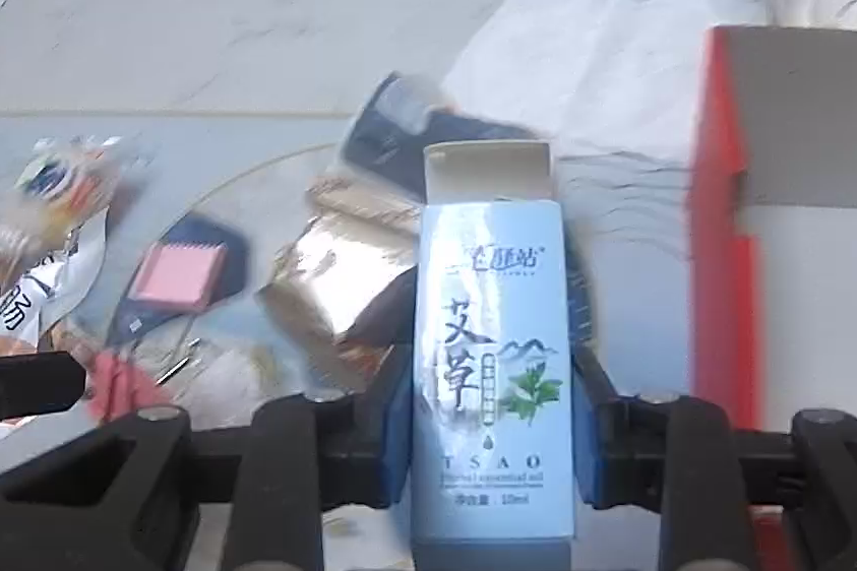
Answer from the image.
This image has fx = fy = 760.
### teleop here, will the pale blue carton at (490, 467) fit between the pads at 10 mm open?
nope

